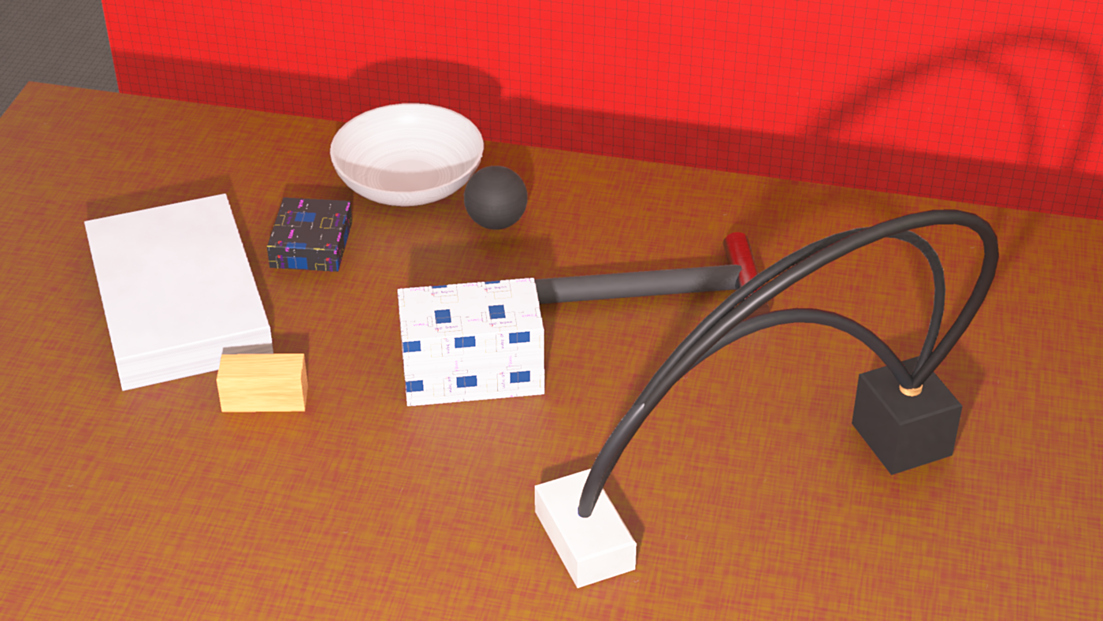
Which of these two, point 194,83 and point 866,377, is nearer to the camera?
point 866,377

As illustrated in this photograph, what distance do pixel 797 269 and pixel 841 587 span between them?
0.301 metres

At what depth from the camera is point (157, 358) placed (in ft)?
5.618

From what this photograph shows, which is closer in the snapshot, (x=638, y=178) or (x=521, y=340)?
(x=521, y=340)

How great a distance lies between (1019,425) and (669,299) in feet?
1.194

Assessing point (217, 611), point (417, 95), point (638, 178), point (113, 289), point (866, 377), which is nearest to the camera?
point (217, 611)

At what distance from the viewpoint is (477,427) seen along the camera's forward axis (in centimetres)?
168.6

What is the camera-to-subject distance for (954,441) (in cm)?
164.2

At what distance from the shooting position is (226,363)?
5.544 feet

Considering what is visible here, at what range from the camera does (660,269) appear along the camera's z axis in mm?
1857

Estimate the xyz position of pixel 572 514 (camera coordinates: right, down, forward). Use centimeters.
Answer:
(1.8, 17.5, 155.4)

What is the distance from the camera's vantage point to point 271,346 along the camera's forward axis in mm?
1748

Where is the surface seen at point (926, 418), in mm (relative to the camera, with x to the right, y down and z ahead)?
(331, 95, 1603)

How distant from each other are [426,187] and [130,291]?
351 mm

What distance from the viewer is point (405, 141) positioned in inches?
79.02

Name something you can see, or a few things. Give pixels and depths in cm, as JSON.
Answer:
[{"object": "hammer", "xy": [659, 280], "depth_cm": 180.9}]

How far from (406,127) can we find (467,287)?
14.17 inches

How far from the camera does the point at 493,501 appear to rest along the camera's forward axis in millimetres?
1616
